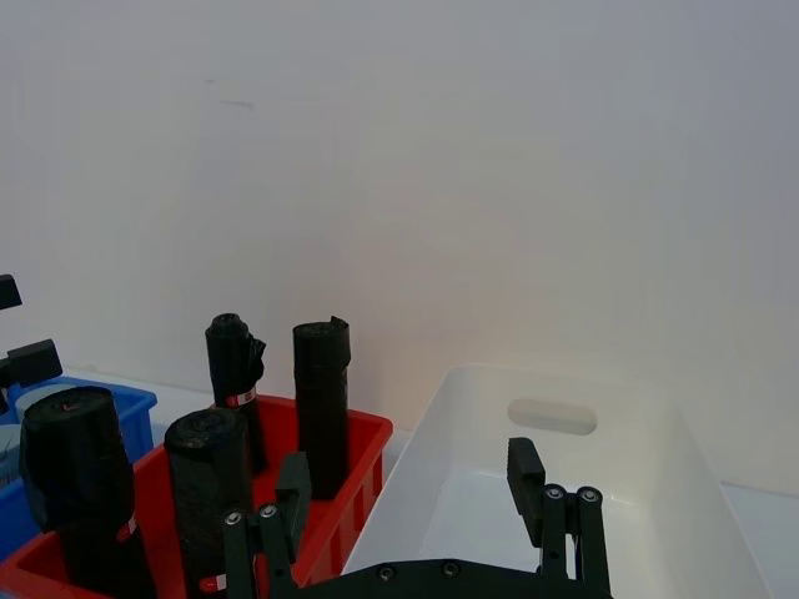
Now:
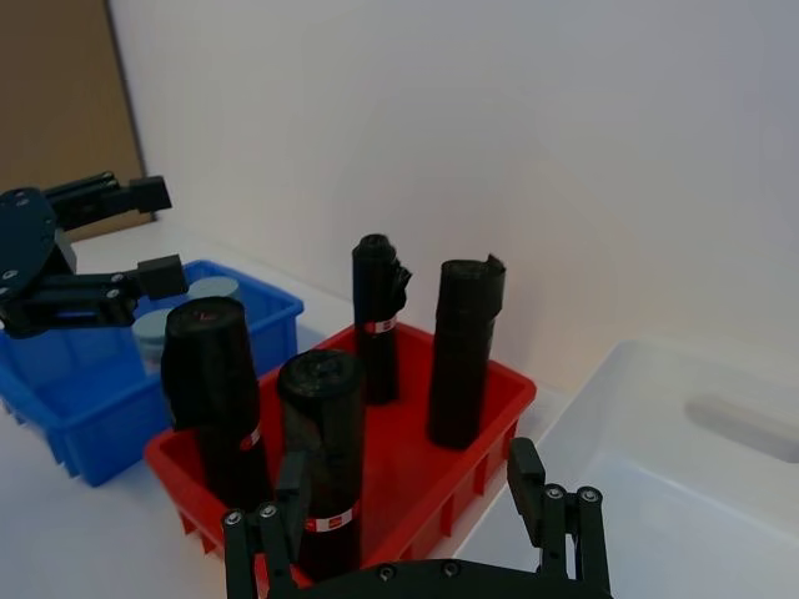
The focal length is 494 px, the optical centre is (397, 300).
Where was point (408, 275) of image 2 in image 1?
[263, 345]
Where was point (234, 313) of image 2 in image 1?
[100, 399]
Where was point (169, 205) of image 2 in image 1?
[18, 302]
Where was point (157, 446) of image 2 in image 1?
[14, 565]
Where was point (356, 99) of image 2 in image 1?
[185, 197]
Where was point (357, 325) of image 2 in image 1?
[218, 401]
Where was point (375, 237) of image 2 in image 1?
[226, 316]
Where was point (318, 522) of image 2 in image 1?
[218, 579]
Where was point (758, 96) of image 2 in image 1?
[501, 175]
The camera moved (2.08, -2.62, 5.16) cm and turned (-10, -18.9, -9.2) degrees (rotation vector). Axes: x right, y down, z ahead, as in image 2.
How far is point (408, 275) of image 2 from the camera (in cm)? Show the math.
Same point in image 1: (263, 345)
Lens distortion: small
Corrected for the turn = (263, 345) rotated by (10, 18.9, 9.2) degrees = (430, 250)
Parallax in y = 250 - 275 = -25 px
Pixels from centre = 250 - 300 = -50 px
Depth = (focal length * move down - pixels from centre * move ahead) / parallax = (494 * (-2.62) - (-50) * 5.16) / (-25) = (-1294.28 - (-258)) / (-25) = -1036.28 / (-25) = 41.5 cm
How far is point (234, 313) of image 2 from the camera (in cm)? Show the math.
Same point in image 1: (100, 399)
Lens distortion: small
Corrected for the turn = (100, 399) rotated by (10, 18.9, 9.2) degrees = (289, 274)
Parallax in x = 289 - 234 = 55 px
Pixels from centre = 289 - 397 = -108 px
Depth = (focal length * move right - pixels from centre * move ahead) / parallax = (494 * 2.08 - (-108) * 5.16) / 55 = (1027.52 - (-557.28)) / 55 = 1584.8 / 55 = 28.8 cm
